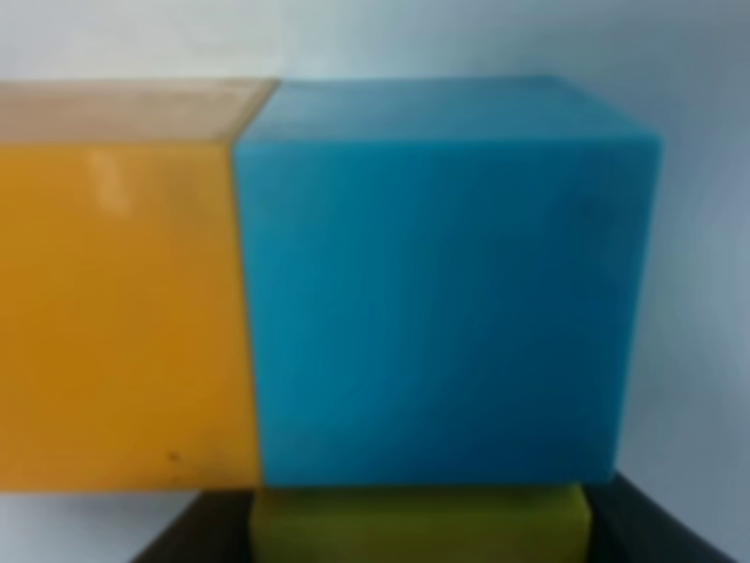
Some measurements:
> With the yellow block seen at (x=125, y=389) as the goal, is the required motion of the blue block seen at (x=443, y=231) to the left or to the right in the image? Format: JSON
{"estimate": "left"}
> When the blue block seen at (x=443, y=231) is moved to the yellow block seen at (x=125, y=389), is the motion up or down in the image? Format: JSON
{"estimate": "down"}
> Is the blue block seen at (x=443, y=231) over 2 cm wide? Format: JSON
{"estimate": true}
